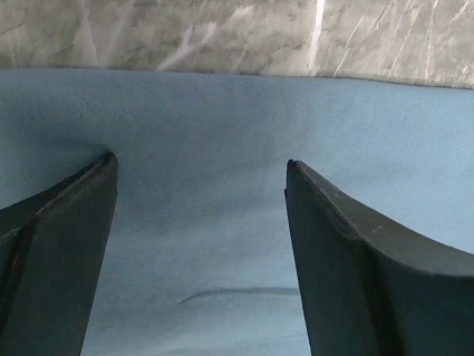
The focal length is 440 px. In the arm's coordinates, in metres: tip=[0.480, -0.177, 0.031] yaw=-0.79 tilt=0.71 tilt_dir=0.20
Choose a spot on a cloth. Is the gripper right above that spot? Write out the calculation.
Cloth: pixel (471, 167)
Spot straight below the gripper: (183, 153)
Offset right in the image ≈ 0.170 m
Offset up in the image ≈ -0.037 m
Image right, in the arm's axes = (cos(yaw), sin(yaw)) = (cos(-0.79), sin(-0.79)) = (0.704, -0.710)
Image up, in the arm's axes = (-sin(yaw), cos(yaw)) = (0.710, 0.704)
Move = offset right × image right + offset up × image up = 0.170 × (0.704, -0.710) + (-0.037) × (0.710, 0.704) = (0.093, -0.147) m
Goal = tip + move = (0.480, -0.177) + (0.093, -0.147) = (0.573, -0.324) m
Distance to move = √(0.093² + (-0.147)²) = 0.174 m
Lined up (within 0.02 m)? 0.174 ≥ 0.02, so no
